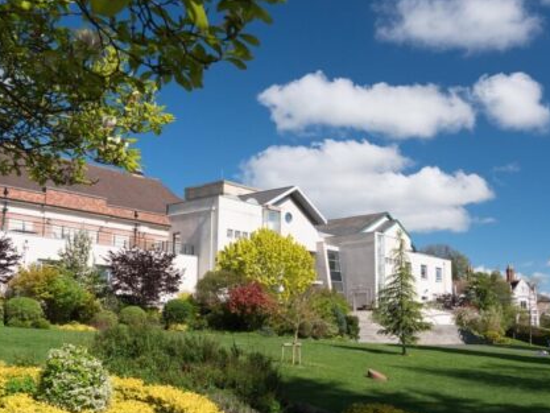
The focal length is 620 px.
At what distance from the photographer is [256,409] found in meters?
10.5

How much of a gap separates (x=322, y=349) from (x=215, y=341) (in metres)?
12.6

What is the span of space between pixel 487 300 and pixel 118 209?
122 feet

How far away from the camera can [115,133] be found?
7.59m

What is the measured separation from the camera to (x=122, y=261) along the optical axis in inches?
1348

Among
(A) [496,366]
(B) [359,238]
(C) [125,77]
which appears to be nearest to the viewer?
(C) [125,77]

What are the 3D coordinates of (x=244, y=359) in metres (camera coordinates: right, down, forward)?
(-0.56, 2.93, 11.84)

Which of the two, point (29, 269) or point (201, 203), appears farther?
point (201, 203)

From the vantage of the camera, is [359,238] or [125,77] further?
[359,238]

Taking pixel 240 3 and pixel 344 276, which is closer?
pixel 240 3

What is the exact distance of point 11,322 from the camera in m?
26.2

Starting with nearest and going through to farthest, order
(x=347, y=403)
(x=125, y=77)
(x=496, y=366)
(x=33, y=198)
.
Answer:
(x=125, y=77), (x=347, y=403), (x=496, y=366), (x=33, y=198)

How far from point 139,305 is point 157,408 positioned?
25.7 meters

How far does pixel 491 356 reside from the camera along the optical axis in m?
29.1

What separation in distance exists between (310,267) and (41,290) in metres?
16.7

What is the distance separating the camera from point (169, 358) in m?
12.0

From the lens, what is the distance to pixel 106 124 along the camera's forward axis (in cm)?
702

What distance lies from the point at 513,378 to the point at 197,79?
795 inches

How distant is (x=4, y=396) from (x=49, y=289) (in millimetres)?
21203

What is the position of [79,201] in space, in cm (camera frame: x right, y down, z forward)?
(-1251, -27, 4243)

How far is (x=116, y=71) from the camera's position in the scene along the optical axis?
15.0ft

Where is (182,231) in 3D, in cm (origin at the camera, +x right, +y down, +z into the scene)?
(-659, 188, 4635)

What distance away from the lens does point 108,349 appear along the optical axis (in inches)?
487
